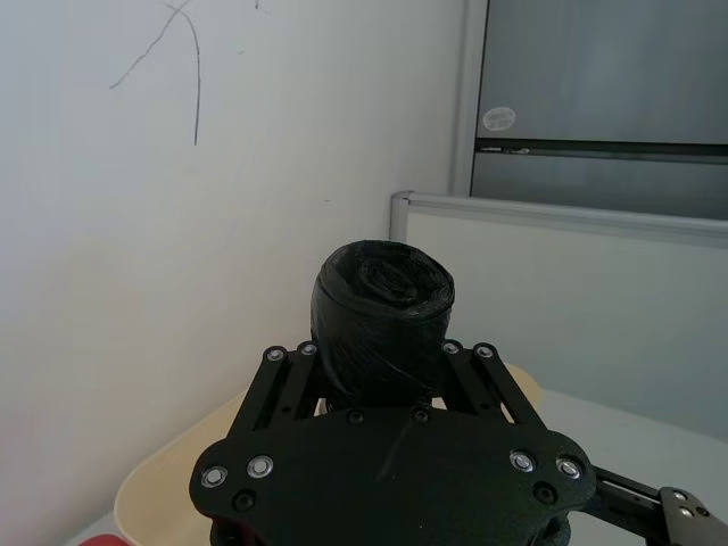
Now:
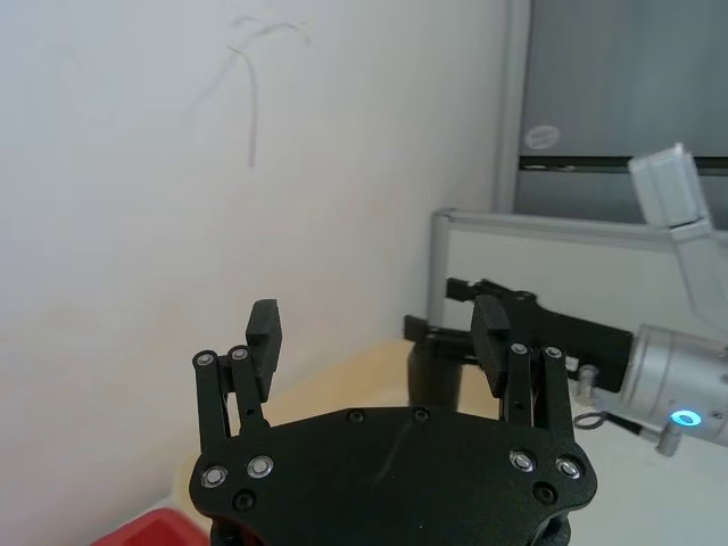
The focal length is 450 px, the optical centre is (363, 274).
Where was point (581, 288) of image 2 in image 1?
[539, 273]
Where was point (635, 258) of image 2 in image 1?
[591, 243]
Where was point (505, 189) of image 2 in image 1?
[461, 171]
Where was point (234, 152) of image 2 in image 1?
[177, 128]
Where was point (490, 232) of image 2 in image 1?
[449, 216]
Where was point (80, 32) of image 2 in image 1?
out of view
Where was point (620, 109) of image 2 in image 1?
[574, 93]
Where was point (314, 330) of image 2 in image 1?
[269, 321]
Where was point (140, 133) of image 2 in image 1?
[60, 103]
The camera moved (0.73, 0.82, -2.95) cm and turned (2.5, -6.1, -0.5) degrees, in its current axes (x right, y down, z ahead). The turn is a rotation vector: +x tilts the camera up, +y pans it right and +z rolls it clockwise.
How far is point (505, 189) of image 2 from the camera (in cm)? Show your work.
Match in image 1: (461, 171)
Lens distortion: small
Corrected for the turn = (461, 171) rotated by (-2.5, 6.1, 0.5) degrees = (512, 190)
Shift in x = 512 − 505 = 7 px, too small to triangulate
Depth ≈ 101.0 cm
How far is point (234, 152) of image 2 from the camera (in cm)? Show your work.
Match in image 1: (177, 128)
Lens distortion: small
Corrected for the turn = (177, 128) rotated by (-2.5, 6.1, 0.5) degrees = (234, 153)
Shift in y = 153 − 152 = 1 px, too small to triangulate
Depth ≈ 43.3 cm
